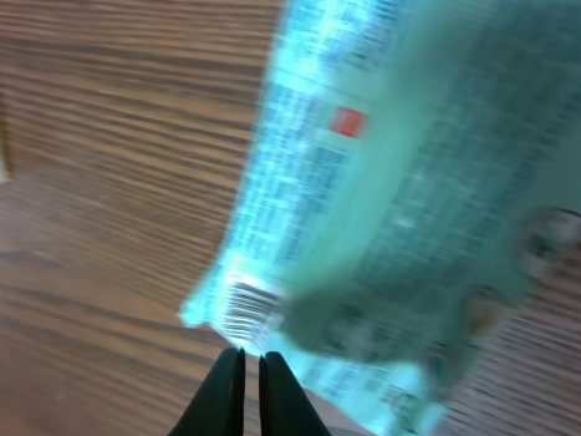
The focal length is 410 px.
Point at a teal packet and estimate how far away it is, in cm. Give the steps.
Location: (455, 136)
Endpoints: (255, 131), (574, 241)
Size in the image = sqrt((574 - 255)^2 + (241 - 131)^2) = 337 px
Real size ≈ 8.0 cm
Depth = focal length * real size / size in the image = 410 * 8.0 / 337 = 9.7 cm
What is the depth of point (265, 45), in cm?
10.5
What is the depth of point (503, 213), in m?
0.09
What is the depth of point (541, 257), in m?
0.09
